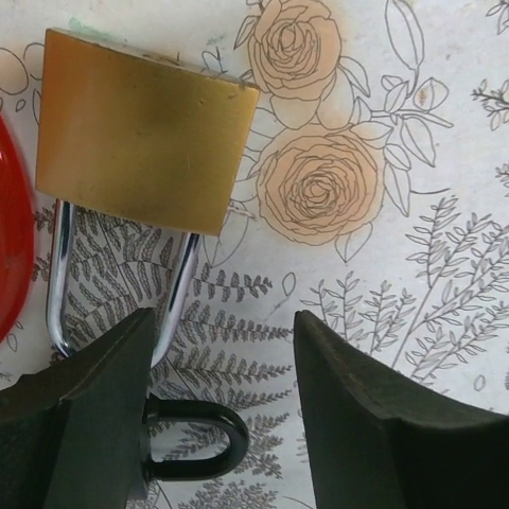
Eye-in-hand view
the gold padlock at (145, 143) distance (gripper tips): 6.0 centimeters
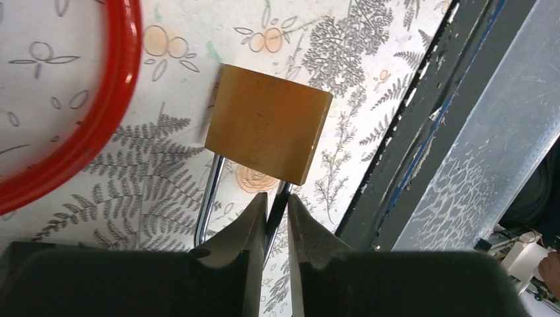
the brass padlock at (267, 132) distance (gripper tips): 3.6 centimeters
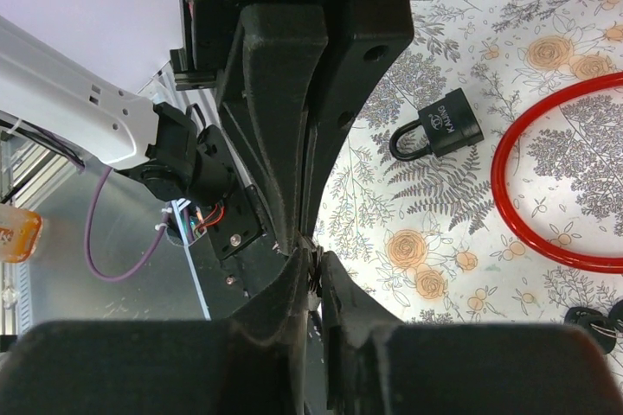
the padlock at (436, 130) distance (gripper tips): 26.5 centimeters
